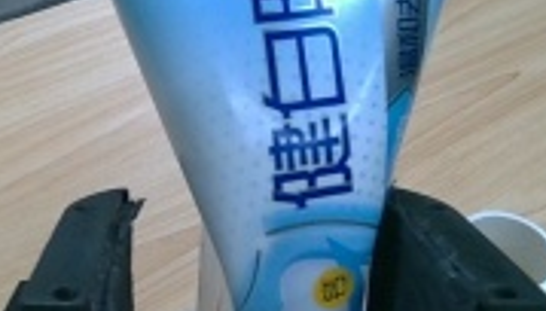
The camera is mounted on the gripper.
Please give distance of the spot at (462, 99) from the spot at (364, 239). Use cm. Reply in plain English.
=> Looks like 28.5 centimetres.
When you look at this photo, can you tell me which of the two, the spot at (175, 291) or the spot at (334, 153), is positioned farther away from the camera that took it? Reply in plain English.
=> The spot at (175, 291) is further.
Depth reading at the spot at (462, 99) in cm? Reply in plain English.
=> Roughly 34.1 centimetres.
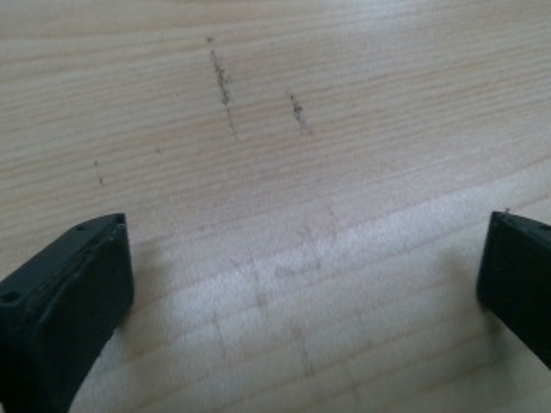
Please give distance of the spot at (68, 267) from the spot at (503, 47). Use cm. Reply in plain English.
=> Looks like 14.9 centimetres.
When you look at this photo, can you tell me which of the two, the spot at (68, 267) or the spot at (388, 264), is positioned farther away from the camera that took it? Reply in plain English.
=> The spot at (388, 264) is further.
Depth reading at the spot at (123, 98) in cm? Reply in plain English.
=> Roughly 12.3 centimetres.
